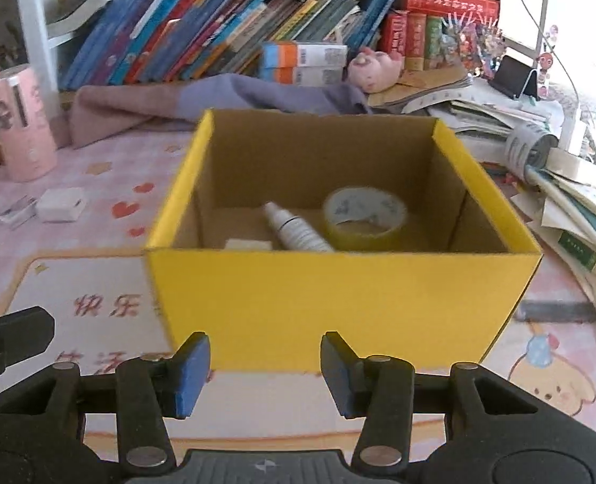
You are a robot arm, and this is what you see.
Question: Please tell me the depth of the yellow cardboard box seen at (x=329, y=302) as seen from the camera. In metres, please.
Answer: Estimated at 0.231 metres.

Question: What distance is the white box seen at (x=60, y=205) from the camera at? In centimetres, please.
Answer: I'd say 39.9 centimetres.

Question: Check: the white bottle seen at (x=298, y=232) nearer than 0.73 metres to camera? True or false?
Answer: True

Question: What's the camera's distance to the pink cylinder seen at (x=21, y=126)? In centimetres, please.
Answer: 43.2 centimetres, roughly.

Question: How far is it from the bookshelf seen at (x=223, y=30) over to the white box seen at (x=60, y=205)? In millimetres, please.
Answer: Around 450 millimetres.

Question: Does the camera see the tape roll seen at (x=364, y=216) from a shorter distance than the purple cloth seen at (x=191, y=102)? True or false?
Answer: True

